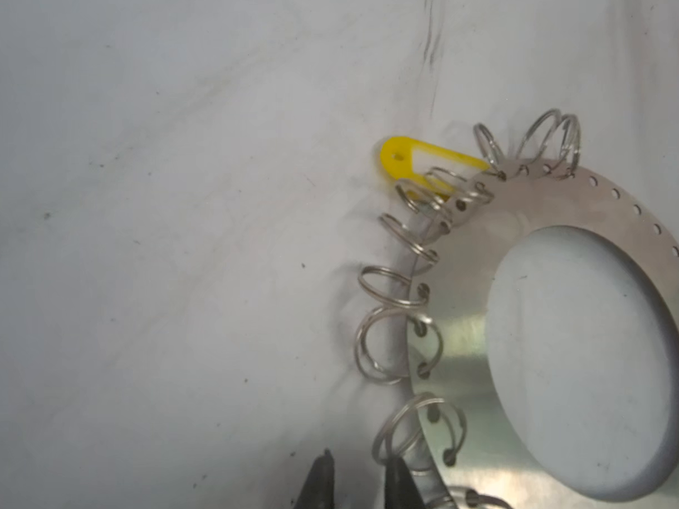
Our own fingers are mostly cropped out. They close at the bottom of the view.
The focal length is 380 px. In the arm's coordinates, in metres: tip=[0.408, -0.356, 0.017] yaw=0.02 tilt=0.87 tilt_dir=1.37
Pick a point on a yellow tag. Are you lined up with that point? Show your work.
Yellow tag: at (414, 159)
Where the gripper would land if lowered straight down: (347, 478)
Gap right in the image ~ 0.025 m
Gap up in the image ~ 0.101 m
Image right, in the arm's axes = (cos(yaw), sin(yaw)) = (cos(0.02), sin(0.02)) = (1.000, 0.020)
Image up, in the arm's axes = (-sin(yaw), cos(yaw)) = (-0.020, 1.000)
Move = gap right * image right + gap up * image up = 0.025 * (1.000, 0.020) + 0.101 * (-0.020, 1.000) = (0.023, 0.102) m
New position = tip + move = (0.408, -0.356) + (0.023, 0.102) = (0.431, -0.254) m
Length of the move = sqrt(0.023**2 + 0.102**2) = 0.105 m
Lined up (within 0.02 m)? 0.105 >= 0.02, so no
